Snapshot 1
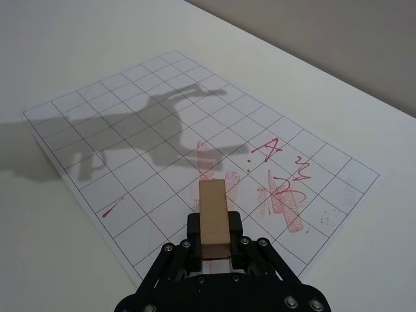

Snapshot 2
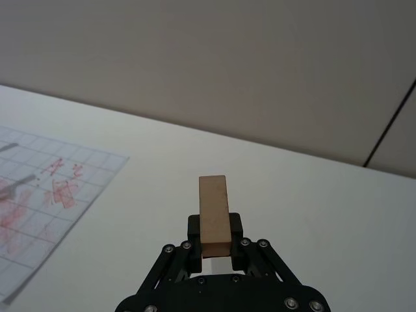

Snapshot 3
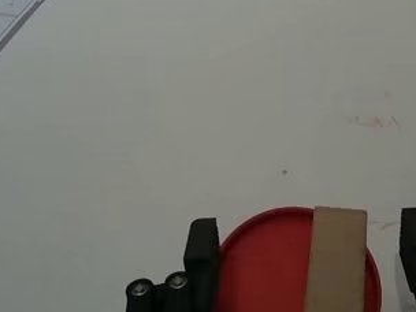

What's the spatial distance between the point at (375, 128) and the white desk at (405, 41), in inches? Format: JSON {"value_in": 2.2}
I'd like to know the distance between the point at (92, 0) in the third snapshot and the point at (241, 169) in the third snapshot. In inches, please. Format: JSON {"value_in": 5.1}
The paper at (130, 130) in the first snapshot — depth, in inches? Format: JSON {"value_in": 9.8}
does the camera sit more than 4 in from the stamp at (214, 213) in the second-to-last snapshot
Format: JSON {"value": true}
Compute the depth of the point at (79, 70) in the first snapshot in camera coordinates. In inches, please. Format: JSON {"value_in": 12.0}
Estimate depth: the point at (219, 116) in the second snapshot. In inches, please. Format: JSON {"value_in": 17.0}
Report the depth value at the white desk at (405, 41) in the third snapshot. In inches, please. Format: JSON {"value_in": 10.3}
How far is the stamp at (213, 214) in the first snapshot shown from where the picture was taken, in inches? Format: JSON {"value_in": 6.4}
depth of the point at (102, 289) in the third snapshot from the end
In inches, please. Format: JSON {"value_in": 6.7}
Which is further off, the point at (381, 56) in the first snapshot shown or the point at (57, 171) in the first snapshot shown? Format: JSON {"value": "point at (381, 56) in the first snapshot shown"}
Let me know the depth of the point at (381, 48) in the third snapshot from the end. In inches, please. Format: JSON {"value_in": 11.0}
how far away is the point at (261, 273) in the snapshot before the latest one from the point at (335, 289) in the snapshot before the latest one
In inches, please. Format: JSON {"value_in": 7.2}
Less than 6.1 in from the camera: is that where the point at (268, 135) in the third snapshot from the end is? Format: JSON {"value": false}
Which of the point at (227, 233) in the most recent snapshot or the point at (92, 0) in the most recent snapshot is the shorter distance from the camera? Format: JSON {"value": "point at (227, 233) in the most recent snapshot"}
